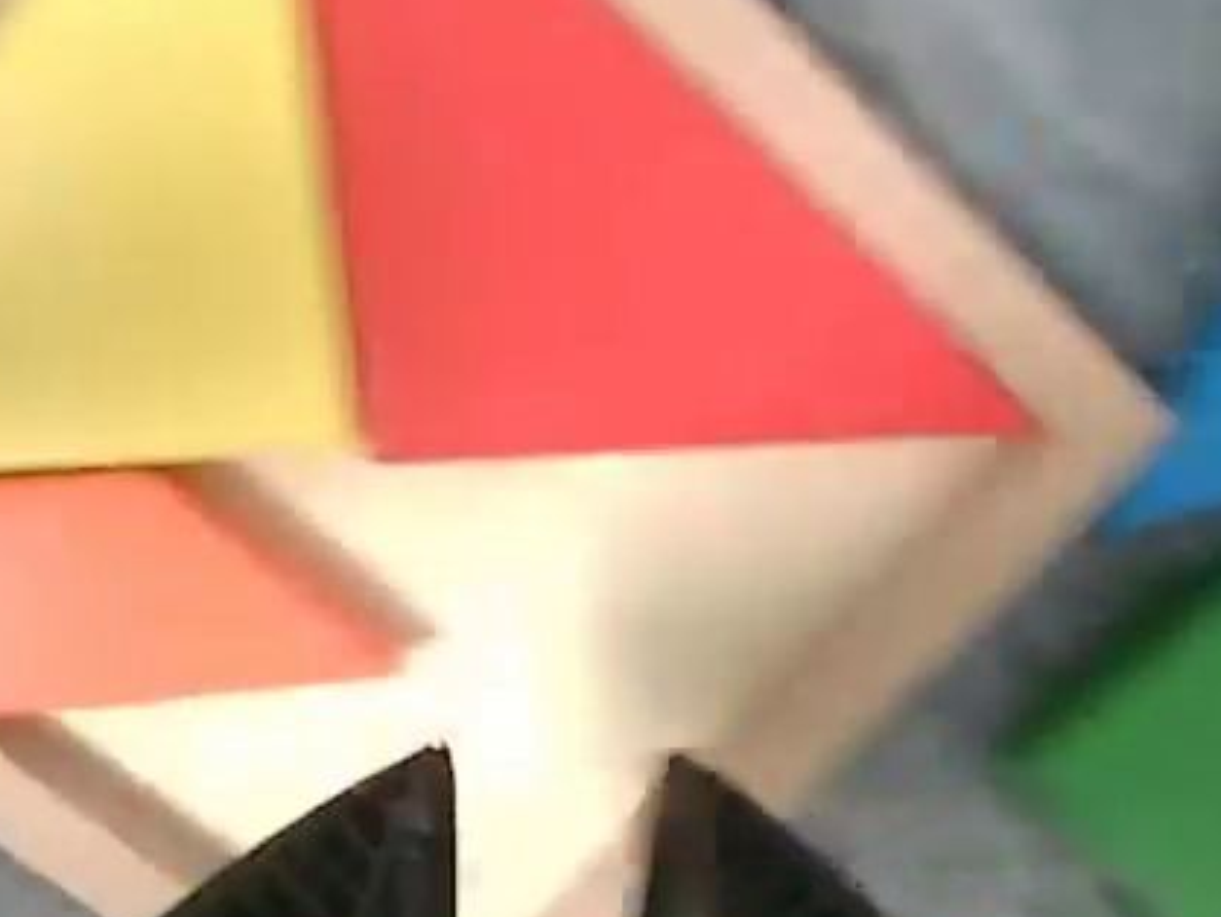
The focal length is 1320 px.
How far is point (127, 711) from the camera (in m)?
0.154
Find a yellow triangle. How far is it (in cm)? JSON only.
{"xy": [92, 238], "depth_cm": 13.0}
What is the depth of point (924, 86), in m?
0.135
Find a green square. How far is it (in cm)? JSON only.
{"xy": [1219, 743], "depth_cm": 14.8}
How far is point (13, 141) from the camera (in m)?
0.128
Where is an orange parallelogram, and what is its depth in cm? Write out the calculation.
Position in the image: (33, 600)
Edges: (59, 475), (75, 708)
Size in the image = √((75 − 59)² + (708 − 475)²) = 234 px
True size ≈ 2.6 cm
Distance = focal length × true size / size in the image = 1320 × 2.6 / 234 = 14.7 cm
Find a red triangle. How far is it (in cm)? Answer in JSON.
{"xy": [588, 238], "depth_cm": 13.1}
